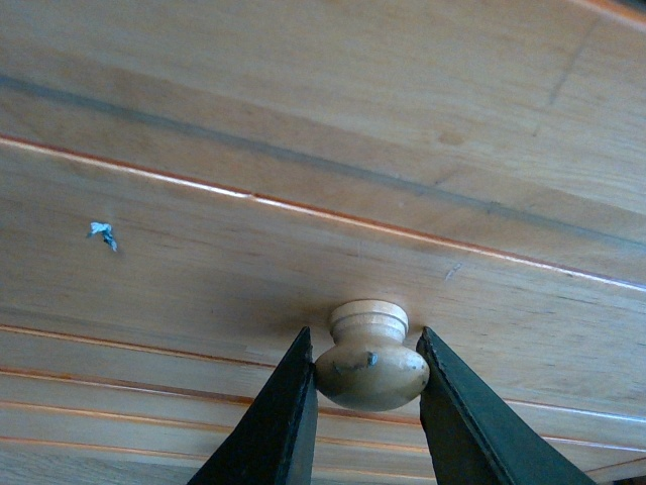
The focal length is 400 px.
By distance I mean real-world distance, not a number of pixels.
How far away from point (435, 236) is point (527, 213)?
16mm

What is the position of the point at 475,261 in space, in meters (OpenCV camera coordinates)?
(0.030, 0.003, 0.079)

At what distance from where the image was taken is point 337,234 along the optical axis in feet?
0.24

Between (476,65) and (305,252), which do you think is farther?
(305,252)

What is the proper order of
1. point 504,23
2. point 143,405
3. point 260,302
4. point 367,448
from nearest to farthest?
point 504,23 < point 260,302 < point 143,405 < point 367,448

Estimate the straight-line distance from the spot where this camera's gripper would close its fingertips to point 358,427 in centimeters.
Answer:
8.3

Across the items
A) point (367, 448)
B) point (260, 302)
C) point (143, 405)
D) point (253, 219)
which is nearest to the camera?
point (253, 219)

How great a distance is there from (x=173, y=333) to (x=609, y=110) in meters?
0.10

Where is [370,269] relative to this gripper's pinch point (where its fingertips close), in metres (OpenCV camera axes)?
(0.002, -0.018, -0.020)

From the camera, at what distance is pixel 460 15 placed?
48 mm

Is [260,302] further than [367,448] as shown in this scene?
No

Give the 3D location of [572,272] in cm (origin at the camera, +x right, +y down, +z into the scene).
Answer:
(5.1, 0.5, 8.1)

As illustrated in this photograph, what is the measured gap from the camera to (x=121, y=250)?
76 mm

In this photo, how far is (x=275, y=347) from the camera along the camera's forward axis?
108 mm

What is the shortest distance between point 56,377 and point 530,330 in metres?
0.14

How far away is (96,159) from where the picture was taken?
61 millimetres

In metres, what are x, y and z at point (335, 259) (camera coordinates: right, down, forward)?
(0.002, 0.002, 0.078)

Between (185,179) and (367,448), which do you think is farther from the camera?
(367,448)

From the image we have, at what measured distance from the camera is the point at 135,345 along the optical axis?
0.11 metres

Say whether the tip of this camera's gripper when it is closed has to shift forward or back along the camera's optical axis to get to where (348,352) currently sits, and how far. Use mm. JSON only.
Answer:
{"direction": "back", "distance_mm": 21}

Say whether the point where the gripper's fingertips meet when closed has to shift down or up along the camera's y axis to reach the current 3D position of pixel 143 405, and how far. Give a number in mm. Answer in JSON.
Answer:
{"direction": "down", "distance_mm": 37}

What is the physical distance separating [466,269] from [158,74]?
6.4cm

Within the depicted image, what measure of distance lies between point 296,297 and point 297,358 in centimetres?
1.4

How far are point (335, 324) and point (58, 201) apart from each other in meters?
0.06

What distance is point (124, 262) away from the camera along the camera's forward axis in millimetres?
79

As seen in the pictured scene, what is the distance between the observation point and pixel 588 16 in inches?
1.89

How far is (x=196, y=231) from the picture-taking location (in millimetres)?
72
